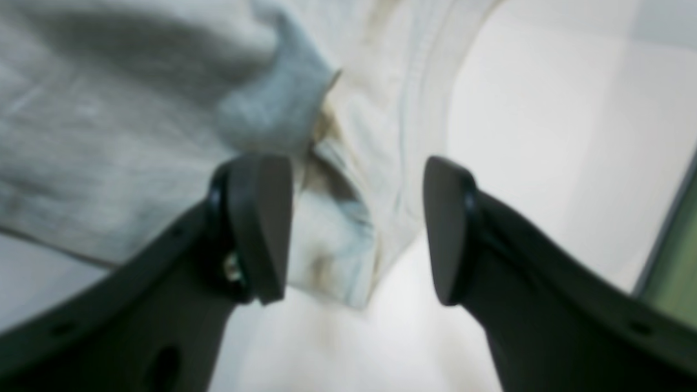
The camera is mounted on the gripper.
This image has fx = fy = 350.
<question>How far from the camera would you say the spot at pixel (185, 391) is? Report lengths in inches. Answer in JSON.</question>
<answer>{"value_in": 3.0}</answer>
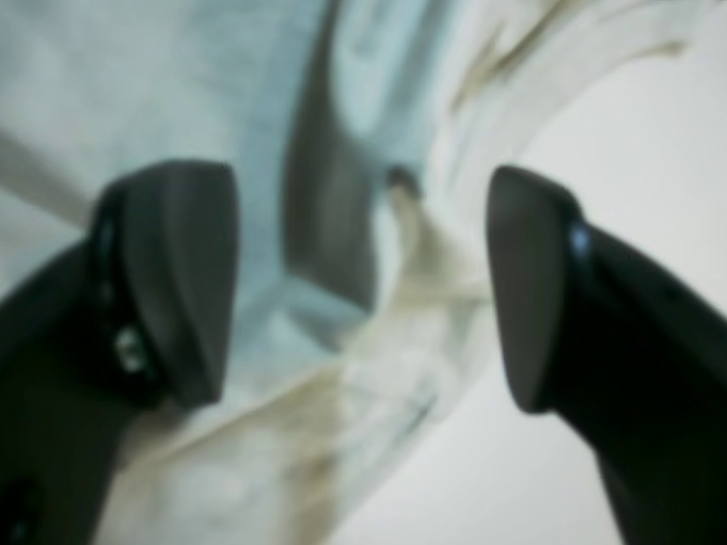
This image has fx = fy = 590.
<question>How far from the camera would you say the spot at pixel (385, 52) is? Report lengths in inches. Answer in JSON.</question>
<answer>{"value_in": 7.1}</answer>
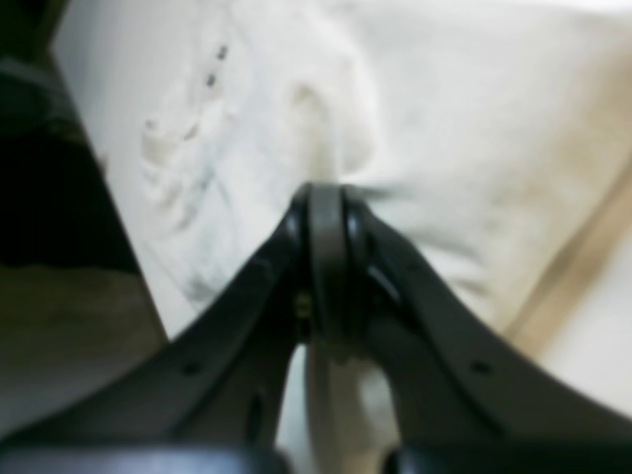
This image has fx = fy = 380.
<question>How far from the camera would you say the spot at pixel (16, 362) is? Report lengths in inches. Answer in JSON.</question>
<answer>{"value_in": 47.8}</answer>
